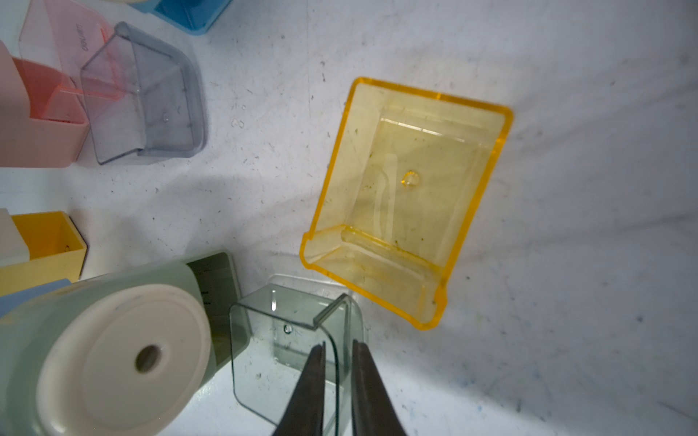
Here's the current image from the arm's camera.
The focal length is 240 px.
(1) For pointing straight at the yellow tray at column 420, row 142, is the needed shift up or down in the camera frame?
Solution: Up.
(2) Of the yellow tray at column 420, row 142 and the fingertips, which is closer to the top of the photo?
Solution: The yellow tray at column 420, row 142.
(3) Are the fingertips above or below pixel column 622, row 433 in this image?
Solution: Above.
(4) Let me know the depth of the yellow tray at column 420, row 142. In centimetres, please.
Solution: Roughly 9.5 cm.
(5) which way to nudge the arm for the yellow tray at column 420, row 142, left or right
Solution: Right.
